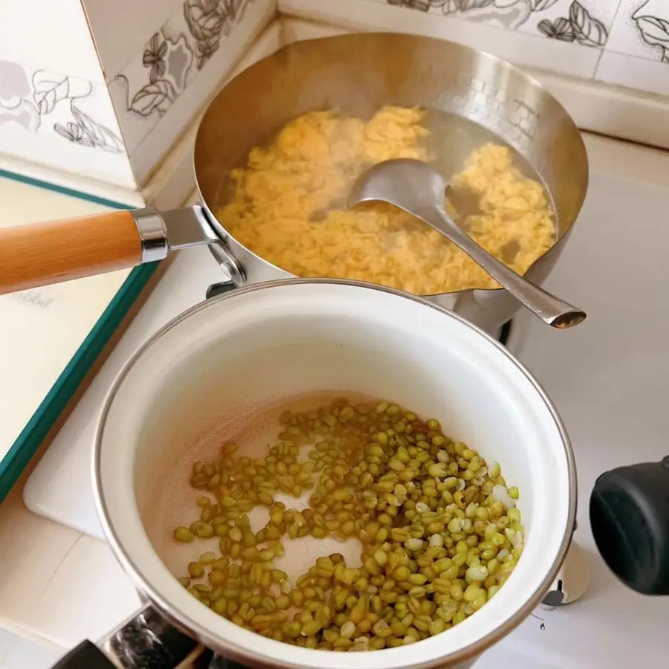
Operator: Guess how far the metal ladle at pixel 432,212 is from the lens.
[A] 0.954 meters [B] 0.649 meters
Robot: B
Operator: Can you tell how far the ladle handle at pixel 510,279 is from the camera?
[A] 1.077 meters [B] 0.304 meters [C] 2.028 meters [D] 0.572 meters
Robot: D
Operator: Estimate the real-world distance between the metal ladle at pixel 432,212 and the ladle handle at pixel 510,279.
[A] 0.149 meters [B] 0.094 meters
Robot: B
